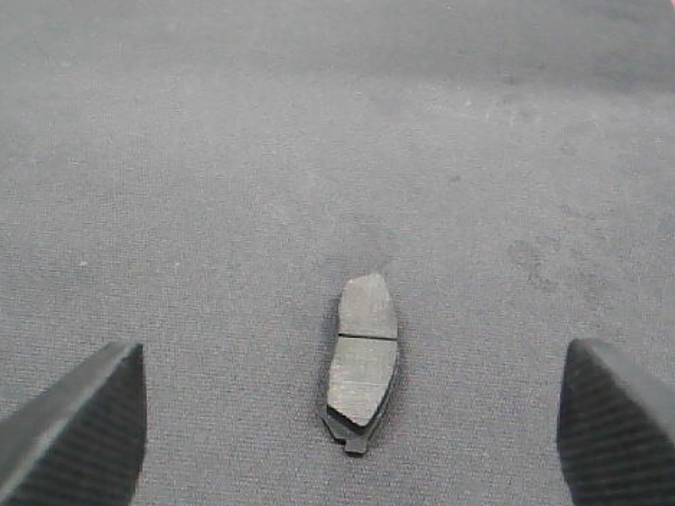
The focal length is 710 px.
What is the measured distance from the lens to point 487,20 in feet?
2.24

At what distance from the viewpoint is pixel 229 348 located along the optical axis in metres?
0.40

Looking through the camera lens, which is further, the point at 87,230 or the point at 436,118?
the point at 436,118

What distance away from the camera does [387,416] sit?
0.37m

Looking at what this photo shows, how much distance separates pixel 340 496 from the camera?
13.35 inches

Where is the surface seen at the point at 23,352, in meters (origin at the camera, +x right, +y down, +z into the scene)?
(-0.168, 0.053, 0.391)

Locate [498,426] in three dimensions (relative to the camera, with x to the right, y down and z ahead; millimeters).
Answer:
(82, 88, 366)

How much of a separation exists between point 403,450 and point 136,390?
0.856ft

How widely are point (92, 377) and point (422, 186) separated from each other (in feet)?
1.36

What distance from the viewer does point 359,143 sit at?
0.53m

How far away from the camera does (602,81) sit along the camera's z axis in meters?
0.61

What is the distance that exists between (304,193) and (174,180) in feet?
0.30

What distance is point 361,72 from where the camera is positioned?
0.61m

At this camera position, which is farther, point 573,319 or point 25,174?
point 25,174

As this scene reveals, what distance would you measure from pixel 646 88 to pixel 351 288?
0.36 m

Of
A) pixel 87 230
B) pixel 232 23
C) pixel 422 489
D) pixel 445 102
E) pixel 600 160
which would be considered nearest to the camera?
pixel 422 489

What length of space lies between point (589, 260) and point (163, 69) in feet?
1.23

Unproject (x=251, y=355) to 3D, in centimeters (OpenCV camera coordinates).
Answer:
(-4.7, 5.6, 39.3)

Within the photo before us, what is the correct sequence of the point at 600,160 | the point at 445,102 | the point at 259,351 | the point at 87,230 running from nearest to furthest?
the point at 259,351, the point at 87,230, the point at 600,160, the point at 445,102

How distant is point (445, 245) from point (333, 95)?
18.9 cm

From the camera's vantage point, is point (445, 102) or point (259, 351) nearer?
point (259, 351)

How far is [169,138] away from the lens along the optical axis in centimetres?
52.9

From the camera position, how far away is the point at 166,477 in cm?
34.4
